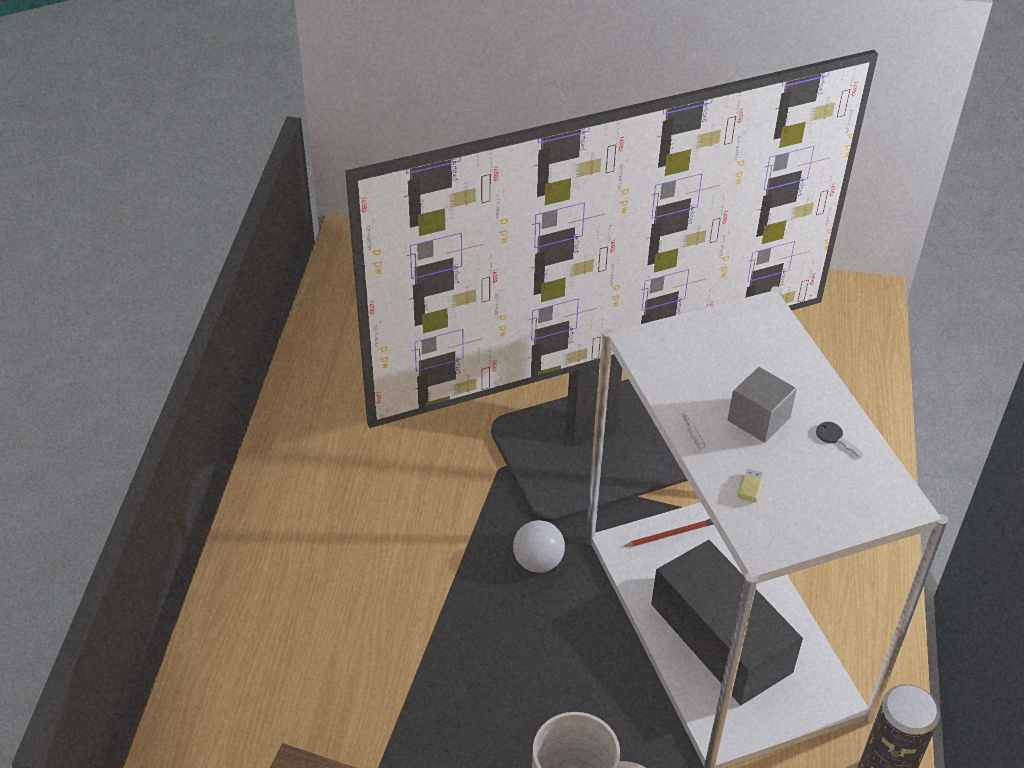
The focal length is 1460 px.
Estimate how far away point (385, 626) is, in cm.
156.7
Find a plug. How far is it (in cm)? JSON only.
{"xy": [750, 486], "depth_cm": 127.1}
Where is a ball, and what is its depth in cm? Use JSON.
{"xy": [538, 546], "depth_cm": 157.9}
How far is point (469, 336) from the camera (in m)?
1.518
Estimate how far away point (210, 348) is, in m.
1.661
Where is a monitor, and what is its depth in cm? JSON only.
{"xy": [592, 256], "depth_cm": 150.5}
